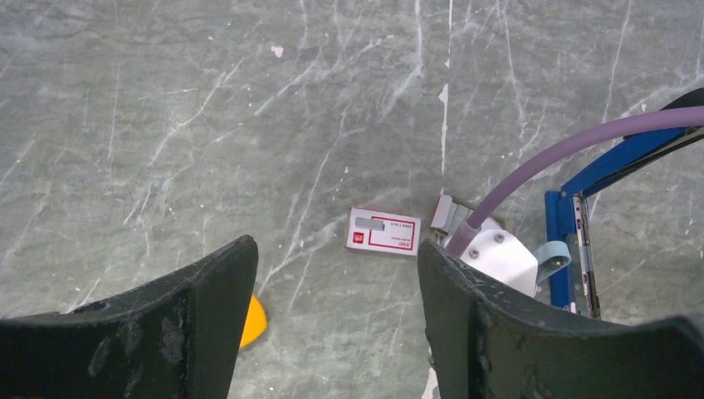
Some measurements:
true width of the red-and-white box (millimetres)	36
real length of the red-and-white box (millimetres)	69
